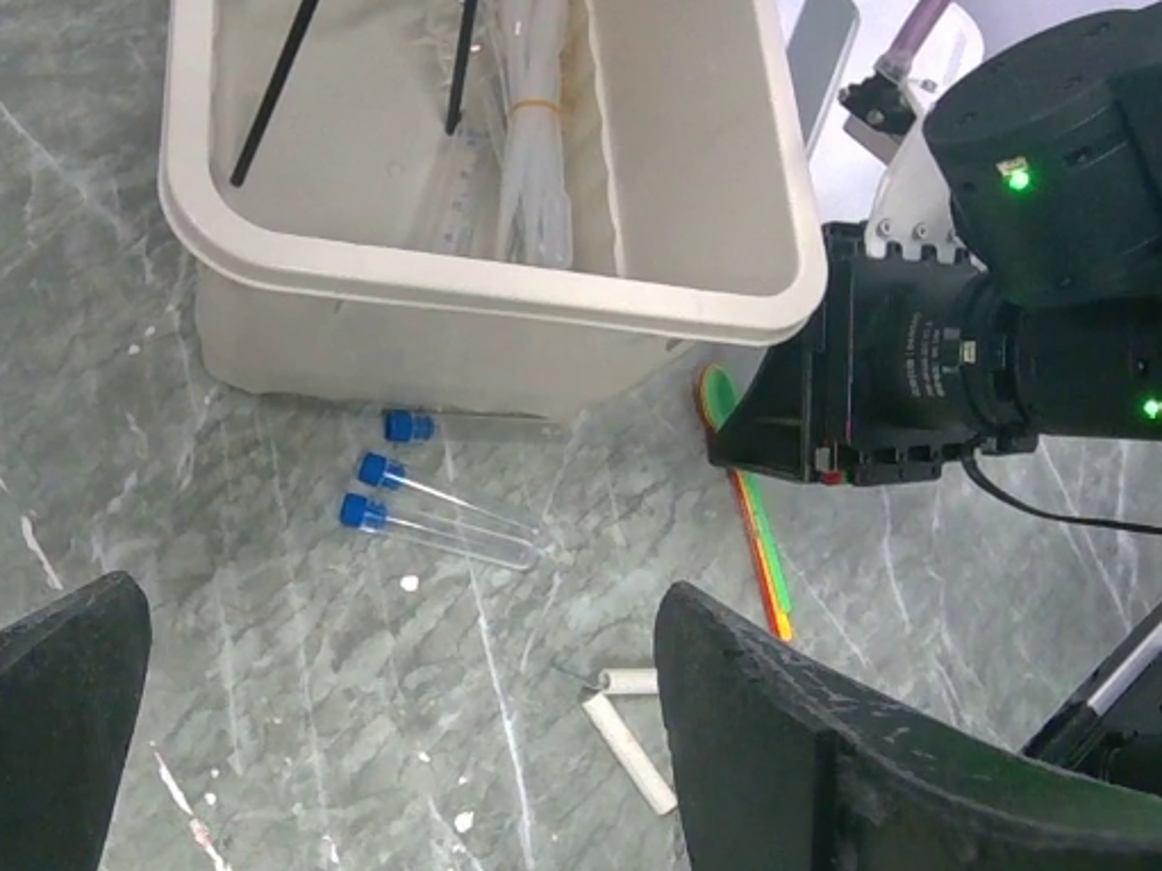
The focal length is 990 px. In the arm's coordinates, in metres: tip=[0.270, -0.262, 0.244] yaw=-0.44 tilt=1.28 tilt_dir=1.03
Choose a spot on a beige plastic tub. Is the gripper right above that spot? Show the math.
Beige plastic tub: pixel (437, 349)
Where the gripper would land: (217, 754)
Gap right in the picture: about 0.054 m
Gap up in the picture: about 0.130 m
Picture right, in the arm's axes = (cos(yaw), sin(yaw)) = (cos(-0.44), sin(-0.44)) = (0.905, -0.426)
Picture up, in the arm's axes = (-sin(yaw), cos(yaw)) = (0.426, 0.905)
Move = gap right * picture right + gap up * picture up = 0.054 * (0.905, -0.426) + 0.130 * (0.426, 0.905) = (0.104, 0.095) m
Goal = tip + move = (0.270, -0.262) + (0.104, 0.095) = (0.374, -0.167) m
Length of the move = sqrt(0.104^2 + 0.095^2) = 0.141 m
Lined up (within 0.02 m)? 0.141 >= 0.02, so no
